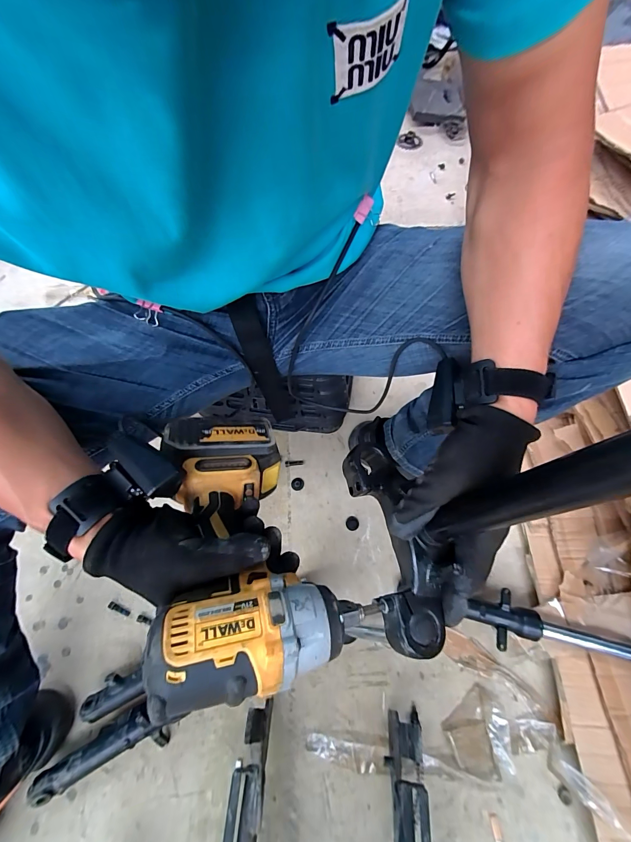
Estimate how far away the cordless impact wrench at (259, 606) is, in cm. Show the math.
Edges: (262, 424), (262, 698)
Actual size parallel to the image plane ≈ 24.2 cm
Apparent size = 698 − 424 = 274 px
Focal length ≈ 330 px
Distance = focal length × actual size / apparent size = 330 × 24.2 / 274 = 29.1 cm
